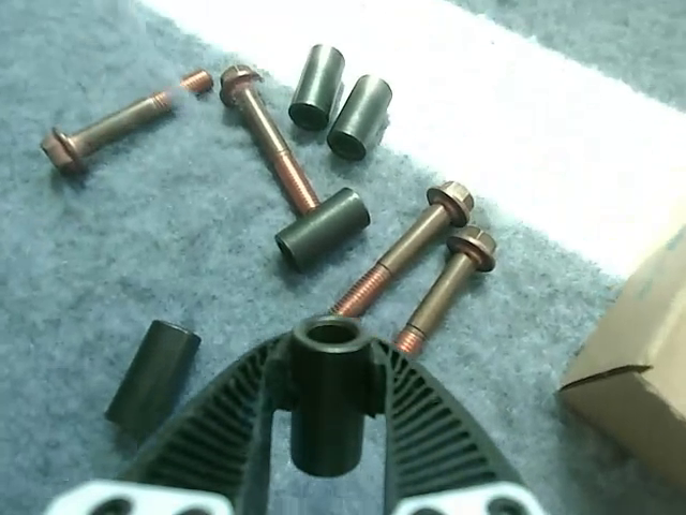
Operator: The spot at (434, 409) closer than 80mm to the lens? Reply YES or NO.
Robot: NO
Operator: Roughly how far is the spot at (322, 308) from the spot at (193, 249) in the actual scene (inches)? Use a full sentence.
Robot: As the crow flies, the spot at (322, 308) to the spot at (193, 249) is 2.2in.
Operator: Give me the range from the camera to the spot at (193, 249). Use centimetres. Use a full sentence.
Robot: Looking through the camera, the spot at (193, 249) is about 18.9cm away.
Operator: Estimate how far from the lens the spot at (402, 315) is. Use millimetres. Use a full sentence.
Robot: From the viewpoint of this photo, the spot at (402, 315) is 182mm away.
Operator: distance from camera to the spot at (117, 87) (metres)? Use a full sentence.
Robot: The spot at (117, 87) is at a depth of 0.218m.
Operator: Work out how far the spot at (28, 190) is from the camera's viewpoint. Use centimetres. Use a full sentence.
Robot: Measured from the camera, the spot at (28, 190) is 19.6cm away.
